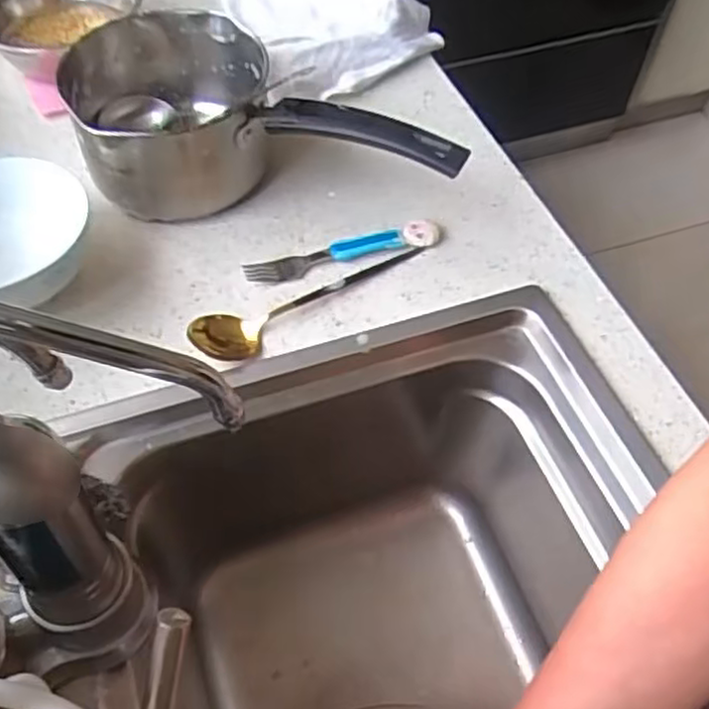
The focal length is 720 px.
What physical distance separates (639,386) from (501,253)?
0.146m

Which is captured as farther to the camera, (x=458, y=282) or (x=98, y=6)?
(x=98, y=6)

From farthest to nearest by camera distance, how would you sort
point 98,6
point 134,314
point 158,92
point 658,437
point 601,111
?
1. point 601,111
2. point 98,6
3. point 158,92
4. point 134,314
5. point 658,437

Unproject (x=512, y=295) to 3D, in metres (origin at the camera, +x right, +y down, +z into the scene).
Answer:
(0.117, -0.043, 0.543)

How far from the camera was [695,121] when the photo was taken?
211.6 centimetres

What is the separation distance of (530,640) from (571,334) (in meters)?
0.260

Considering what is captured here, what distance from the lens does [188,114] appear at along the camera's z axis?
0.665 meters

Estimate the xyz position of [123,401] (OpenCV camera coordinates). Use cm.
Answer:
(-15.7, 3.2, 47.8)

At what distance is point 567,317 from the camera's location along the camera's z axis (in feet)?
1.760

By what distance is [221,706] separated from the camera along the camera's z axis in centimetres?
55.8

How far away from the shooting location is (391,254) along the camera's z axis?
568 mm

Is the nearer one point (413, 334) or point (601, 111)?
point (413, 334)

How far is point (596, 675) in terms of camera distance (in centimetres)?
35.6

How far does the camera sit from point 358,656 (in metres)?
0.599

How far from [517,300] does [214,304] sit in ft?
0.741

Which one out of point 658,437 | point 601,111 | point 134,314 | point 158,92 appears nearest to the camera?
point 658,437

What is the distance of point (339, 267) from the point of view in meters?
0.558

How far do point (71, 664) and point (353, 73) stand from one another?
0.566 meters

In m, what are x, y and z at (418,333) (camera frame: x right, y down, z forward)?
(0.046, -0.015, 0.520)

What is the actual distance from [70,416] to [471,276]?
0.311m

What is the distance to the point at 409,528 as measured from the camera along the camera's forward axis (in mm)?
648

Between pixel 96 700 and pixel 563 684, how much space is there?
0.248 meters

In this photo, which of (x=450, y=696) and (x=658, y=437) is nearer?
(x=658, y=437)
